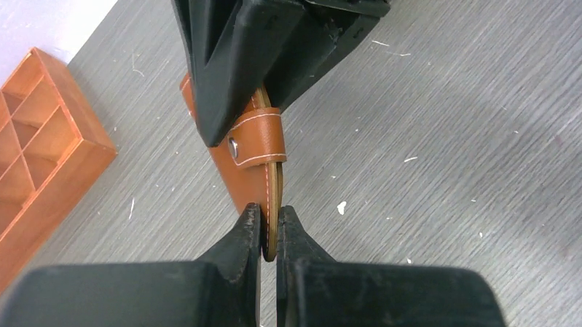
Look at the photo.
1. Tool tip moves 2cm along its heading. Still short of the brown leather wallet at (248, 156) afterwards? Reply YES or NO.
NO.
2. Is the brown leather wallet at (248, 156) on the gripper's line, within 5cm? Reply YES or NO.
YES.
